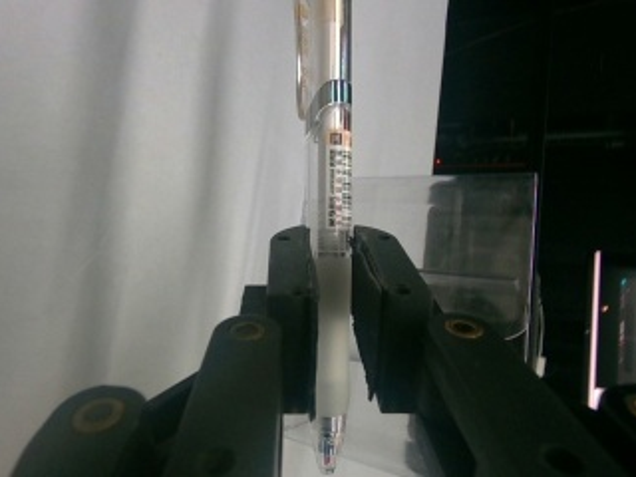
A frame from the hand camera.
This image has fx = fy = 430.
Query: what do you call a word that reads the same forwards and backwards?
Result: a palindrome
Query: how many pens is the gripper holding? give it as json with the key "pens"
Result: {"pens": 1}
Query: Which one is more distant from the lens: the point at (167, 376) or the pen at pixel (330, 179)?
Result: The point at (167, 376).
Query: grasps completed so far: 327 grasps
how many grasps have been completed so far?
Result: 327 grasps have been completed so far.
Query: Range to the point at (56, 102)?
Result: 10.2 cm.
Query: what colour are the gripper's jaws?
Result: the gripper's jaws are black.
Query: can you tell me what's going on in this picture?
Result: a dark robotic gripper is holding a pen upright in front of a pale cloth, with a clear plastic object and a dark area off to the right.
